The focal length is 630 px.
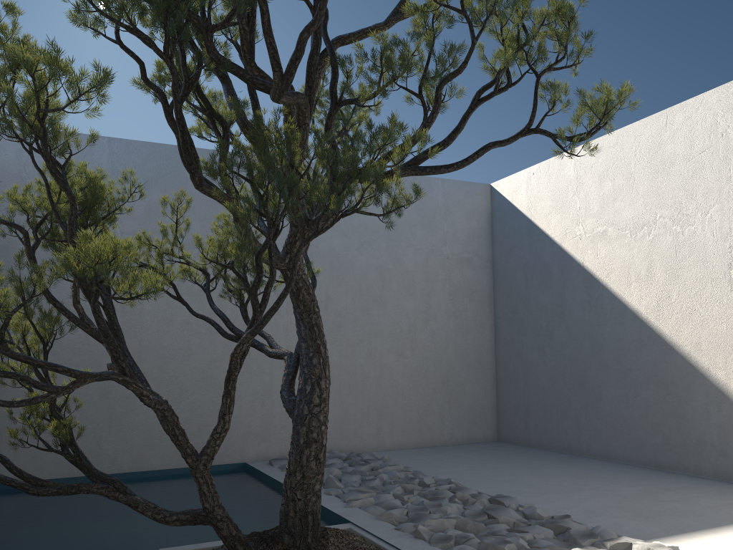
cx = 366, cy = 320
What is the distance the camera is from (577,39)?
2186 millimetres

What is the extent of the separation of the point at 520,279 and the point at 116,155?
3.92 meters

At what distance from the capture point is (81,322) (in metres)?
2.37

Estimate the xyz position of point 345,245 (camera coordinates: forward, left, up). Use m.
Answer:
(6.08, 0.20, 0.72)

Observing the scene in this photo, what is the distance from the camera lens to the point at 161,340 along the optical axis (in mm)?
5308

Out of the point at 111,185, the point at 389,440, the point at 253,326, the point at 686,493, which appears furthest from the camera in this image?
the point at 389,440

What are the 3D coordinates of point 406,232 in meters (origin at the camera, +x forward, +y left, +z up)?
(6.38, -0.41, 0.89)

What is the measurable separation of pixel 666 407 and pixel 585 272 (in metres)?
1.37

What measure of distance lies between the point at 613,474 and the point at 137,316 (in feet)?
12.9

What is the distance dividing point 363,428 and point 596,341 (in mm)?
2257

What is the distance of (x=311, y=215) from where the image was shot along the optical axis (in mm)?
3146

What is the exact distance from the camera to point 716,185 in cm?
445

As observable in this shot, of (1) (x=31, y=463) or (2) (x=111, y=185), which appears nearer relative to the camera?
(2) (x=111, y=185)

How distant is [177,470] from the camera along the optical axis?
17.4 feet

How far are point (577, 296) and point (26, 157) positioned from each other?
186 inches

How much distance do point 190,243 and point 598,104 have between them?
159 inches

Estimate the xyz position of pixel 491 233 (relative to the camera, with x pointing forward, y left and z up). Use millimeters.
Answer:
(6821, -1346, 938)

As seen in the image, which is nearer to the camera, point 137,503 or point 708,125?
point 137,503

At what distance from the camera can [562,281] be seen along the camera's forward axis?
19.1ft

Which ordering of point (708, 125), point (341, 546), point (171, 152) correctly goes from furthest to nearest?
point (171, 152) > point (708, 125) > point (341, 546)

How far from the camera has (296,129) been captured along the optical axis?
2.38 m

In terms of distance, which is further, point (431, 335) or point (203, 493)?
point (431, 335)

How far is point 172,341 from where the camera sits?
535 cm
